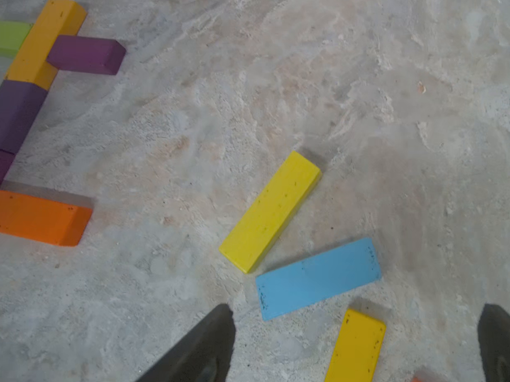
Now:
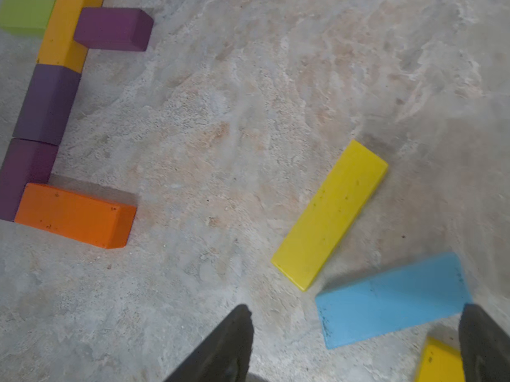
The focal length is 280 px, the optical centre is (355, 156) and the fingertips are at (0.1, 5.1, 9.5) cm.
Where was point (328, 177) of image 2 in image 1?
[272, 180]
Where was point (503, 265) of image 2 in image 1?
[406, 247]
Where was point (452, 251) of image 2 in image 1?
[369, 238]
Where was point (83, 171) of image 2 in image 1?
[39, 178]
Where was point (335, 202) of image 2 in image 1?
[276, 199]
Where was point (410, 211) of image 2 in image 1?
[338, 208]
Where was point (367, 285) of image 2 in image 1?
[299, 264]
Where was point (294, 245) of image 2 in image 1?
[239, 236]
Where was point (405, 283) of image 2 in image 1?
[331, 263]
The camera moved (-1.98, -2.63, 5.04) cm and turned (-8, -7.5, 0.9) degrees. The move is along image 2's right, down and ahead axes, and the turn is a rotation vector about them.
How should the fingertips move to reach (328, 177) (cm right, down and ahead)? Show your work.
Same point in image 1: (272, 180)
Lens distortion: small
Corrected for the turn = (272, 180) rotated by (8, 7.5, -0.9) degrees = (311, 142)
Disparity in y = 142 − 177 = -35 px
Pixels from centre = 142 − 156 = -14 px
Depth = (focal length × move down − pixels from centre × move ahead) / disparity = (280 × (-2.63) − (-14) × 5.04) / (-35) = (-736.4 − (-70.56)) / (-35) = -665.84 / (-35) = 19.0 cm
Right of the camera = (x − centre x) × depth / focal length = (328 − 355) × 19.0 / 280 = -1.8 cm
Down from the camera = (y − centre y) × depth / focal length = (177 − 156) × 19.0 / 280 = 1.4 cm
Offset = (right, down, depth) − fingertips = (-1.8, 1.4, 19.0) − (0.1, 5.1, 9.5) = (-1.9, -3.7, 9.5) cm
Between the fingers? no
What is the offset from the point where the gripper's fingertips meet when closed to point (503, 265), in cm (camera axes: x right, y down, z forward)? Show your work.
Same point in image 1: (406, 247)
Lens distortion: small
Corrected for the turn = (406, 247) rotated by (8, 7.5, -0.9) degrees = (444, 206)
Disparity in x = 444 − 503 = -59 px
Pixels from centre = 444 − 355 = 89 px
Depth = (focal length × move right − pixels from centre × move ahead) / disparity = (280 × (-1.98) − 89 × 5.04) / (-59) = (-554.4 − 448.56) / (-59) = -1002.96 / (-59) = 17.0 cm
Right of the camera ≈ 9.0 cm
Down from the camera ≈ 6.1 cm
Offset = (right, down, depth) − fingertips = (9.0, 6.1, 17.0) − (0.1, 5.1, 9.5) = (8.9, 1.0, 7.5) cm
Between the fingers? no
